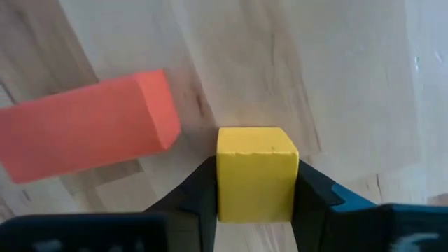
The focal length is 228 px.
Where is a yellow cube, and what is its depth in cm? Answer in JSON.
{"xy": [257, 171], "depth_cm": 8.3}
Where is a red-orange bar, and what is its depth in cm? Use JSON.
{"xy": [85, 129], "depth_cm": 7.9}
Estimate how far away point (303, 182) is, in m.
0.08
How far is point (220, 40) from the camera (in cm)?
9.8
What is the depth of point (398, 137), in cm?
11.0
